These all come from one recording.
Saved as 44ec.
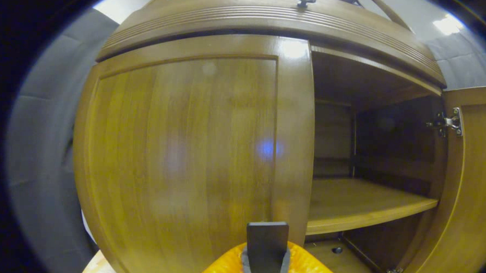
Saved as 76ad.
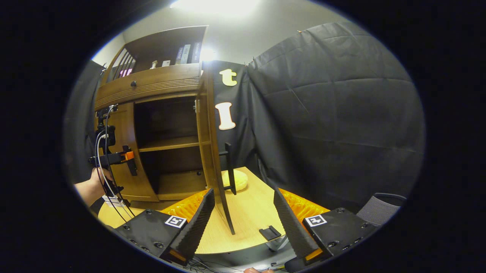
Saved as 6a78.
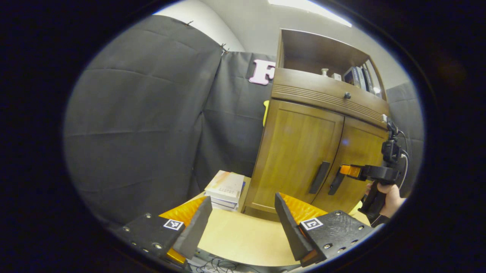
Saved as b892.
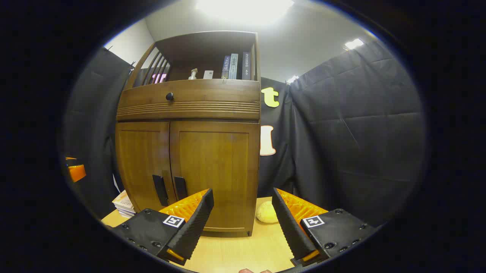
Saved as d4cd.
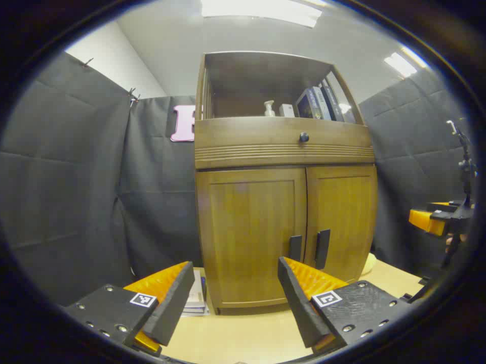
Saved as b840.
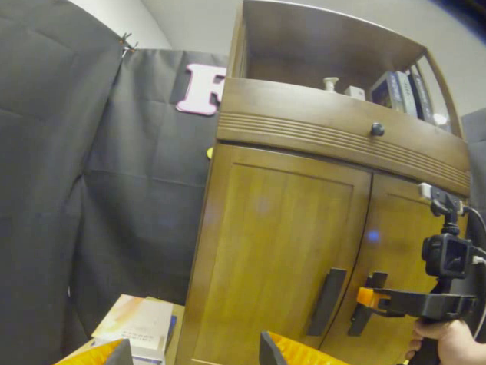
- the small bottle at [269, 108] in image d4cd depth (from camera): 64.5 centimetres.
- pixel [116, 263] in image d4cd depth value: 52.4 centimetres.
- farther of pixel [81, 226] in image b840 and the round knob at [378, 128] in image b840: Pixel [81, 226] in image b840.
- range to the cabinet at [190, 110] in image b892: 33.0 centimetres.
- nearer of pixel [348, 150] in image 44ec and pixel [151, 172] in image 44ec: Pixel [151, 172] in image 44ec.
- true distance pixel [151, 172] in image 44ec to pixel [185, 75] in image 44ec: 10.9 centimetres.
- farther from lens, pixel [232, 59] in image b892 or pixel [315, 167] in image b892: Pixel [315, 167] in image b892.
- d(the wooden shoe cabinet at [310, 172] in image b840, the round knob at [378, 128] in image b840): 17.5 centimetres.
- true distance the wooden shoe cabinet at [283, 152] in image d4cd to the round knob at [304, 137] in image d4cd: 7.2 centimetres.
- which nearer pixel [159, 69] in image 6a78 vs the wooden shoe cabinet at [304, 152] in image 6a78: The wooden shoe cabinet at [304, 152] in image 6a78.
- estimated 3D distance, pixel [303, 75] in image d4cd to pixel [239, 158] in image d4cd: 66.8 centimetres.
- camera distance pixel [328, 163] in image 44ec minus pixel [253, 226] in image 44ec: 38.8 centimetres.
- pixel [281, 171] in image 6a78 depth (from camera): 41.3 centimetres.
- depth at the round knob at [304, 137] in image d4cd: 37.2 centimetres.
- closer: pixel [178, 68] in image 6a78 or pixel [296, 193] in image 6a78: Pixel [296, 193] in image 6a78.
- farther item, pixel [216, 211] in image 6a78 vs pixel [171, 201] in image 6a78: Pixel [171, 201] in image 6a78.
